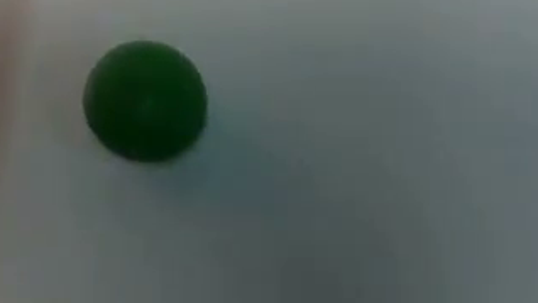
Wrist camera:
To grasp the green ball, what opening width is needed?
A. 44 mm
B. 91 mm
A. 44 mm

